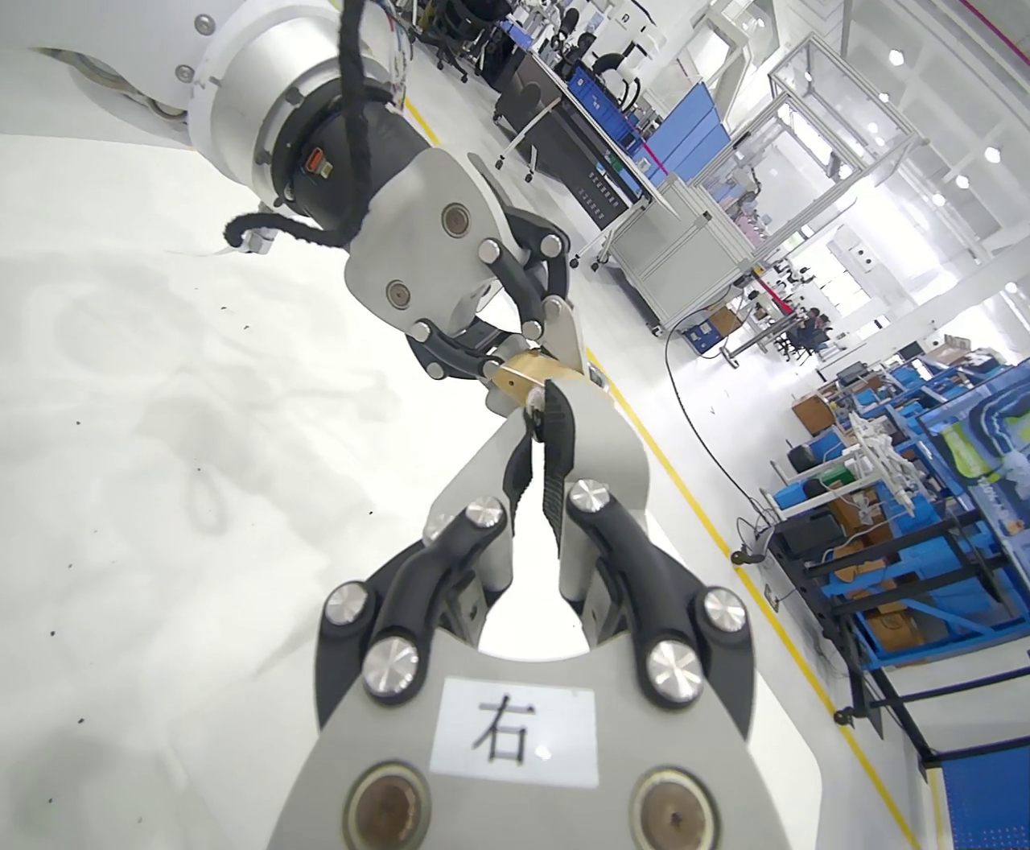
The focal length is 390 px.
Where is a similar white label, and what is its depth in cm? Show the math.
Location: (534, 753)
Opposite edges: (437, 725), (597, 740)
Size in the image = sqrt((597 - 437)^2 + (740 - 725)^2) = 161 px
Real size: about 2.4 cm
Depth = focal length * real size / size in the image = 390 * 2.4 / 161 = 5.8 cm
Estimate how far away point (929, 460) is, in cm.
300.5
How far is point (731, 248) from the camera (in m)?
2.886
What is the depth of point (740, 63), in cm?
549.8
